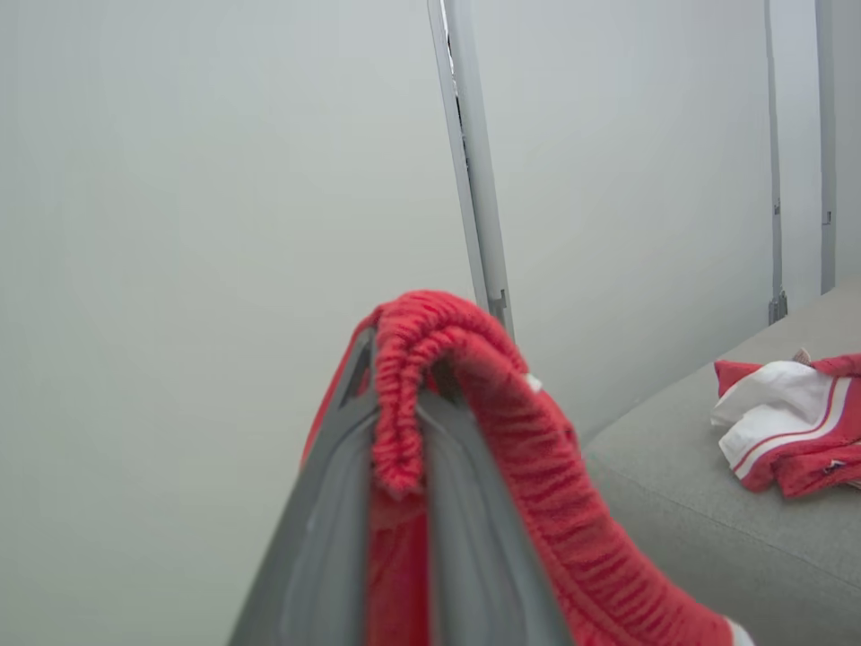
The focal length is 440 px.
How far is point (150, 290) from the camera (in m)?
0.518
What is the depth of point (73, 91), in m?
0.460
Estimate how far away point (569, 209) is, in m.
0.830
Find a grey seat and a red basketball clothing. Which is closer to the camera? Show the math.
Grey seat: pixel (845, 566), depth: about 33.0 cm
Red basketball clothing: pixel (833, 420), depth: about 39.5 cm
Depths: 33.0 < 39.5
Answer: grey seat
